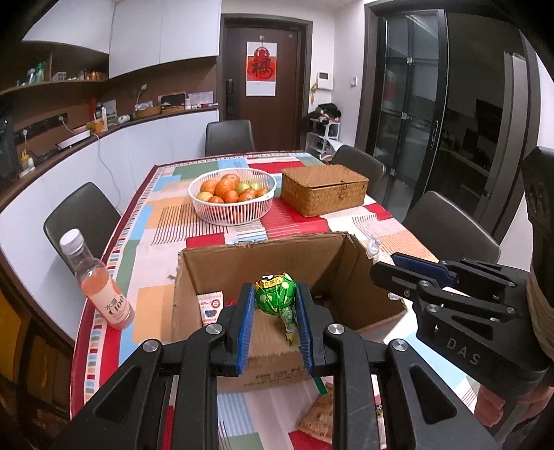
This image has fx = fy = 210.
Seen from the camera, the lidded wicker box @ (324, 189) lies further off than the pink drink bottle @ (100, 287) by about 32.2 centimeters.
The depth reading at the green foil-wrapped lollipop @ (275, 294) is 11.7 centimeters.
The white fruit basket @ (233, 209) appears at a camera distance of 51.6 centimeters.
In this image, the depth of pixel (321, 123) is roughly 195.0 centimeters.
